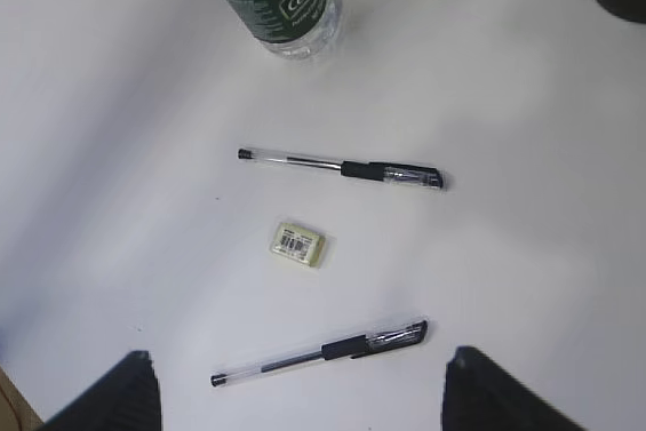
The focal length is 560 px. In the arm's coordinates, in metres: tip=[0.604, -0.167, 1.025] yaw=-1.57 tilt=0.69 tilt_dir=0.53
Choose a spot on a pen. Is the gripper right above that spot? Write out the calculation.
Pen: pixel (363, 345)
Where the gripper would land: (439, 345)
Error right in the picture ~ -0.046 m
Error up in the picture ~ -0.001 m
Picture right, in the arm's axes = (cos(yaw), sin(yaw)) = (cos(-1.57), sin(-1.57)) = (0.001, -1.000)
Picture up, in the arm's axes = (-sin(yaw), cos(yaw)) = (1.000, 0.001)
Move = error right * picture right + error up * picture up = -0.046 * (0.001, -1.000) + (-0.001) * (1.000, 0.001) = (-0.001, 0.046) m
Goal = tip + move = (0.604, -0.167) + (-0.001, 0.046) = (0.603, -0.121) m
Distance to move = sqrt((-0.001)**2 + 0.046**2) = 0.046 m
Lined up (within 0.02 m)? 0.046 >= 0.02, so no
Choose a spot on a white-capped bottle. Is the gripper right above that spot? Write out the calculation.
White-capped bottle: pixel (294, 25)
Where the gripper would land: (439, 345)
Error right in the picture ~ -0.082 m
Error up in the picture ~ 0.207 m
Picture right, in the arm's axes = (cos(yaw), sin(yaw)) = (cos(-1.57), sin(-1.57)) = (0.001, -1.000)
Picture up, in the arm's axes = (-sin(yaw), cos(yaw)) = (1.000, 0.001)
Move = error right * picture right + error up * picture up = -0.082 * (0.001, -1.000) + 0.207 * (1.000, 0.001) = (0.207, 0.082) m
Goal = tip + move = (0.604, -0.167) + (0.207, 0.082) = (0.811, -0.085) m
Distance to move = sqrt(0.207**2 + 0.082**2) = 0.223 m
Lined up (within 0.02 m)? 0.223 >= 0.02, so no
